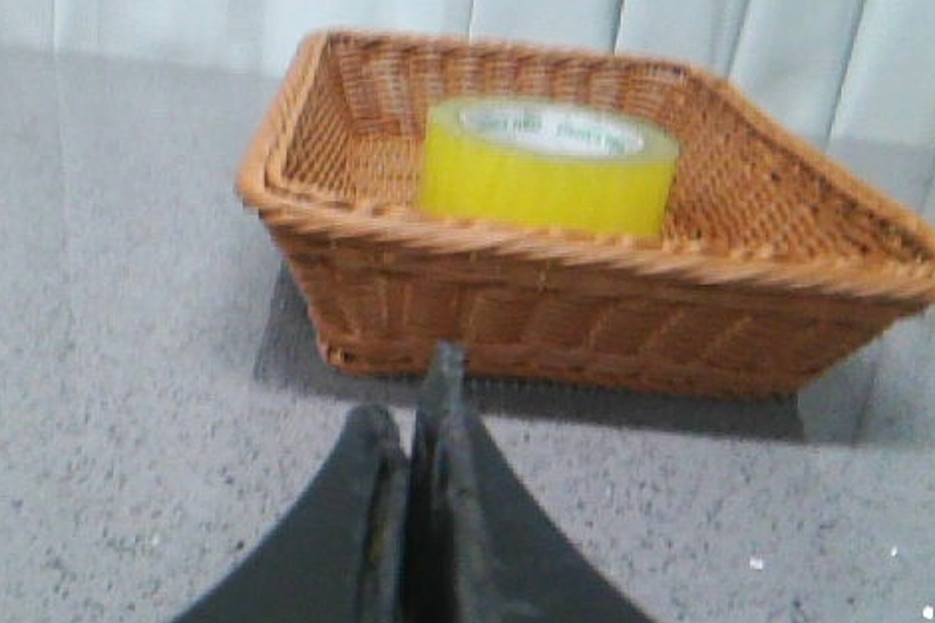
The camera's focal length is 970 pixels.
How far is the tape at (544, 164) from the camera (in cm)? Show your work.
Real size ≈ 10.5 cm
Edge pixels: (423, 150), (670, 179)
Size in the image = √((670 − 423)² + (179 − 150)²) = 249 px
Depth = focal length × real size / size in the image = 970 × 10.5 / 249 = 40.9 cm
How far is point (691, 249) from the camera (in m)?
0.298
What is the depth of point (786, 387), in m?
0.346
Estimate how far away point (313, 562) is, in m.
0.082
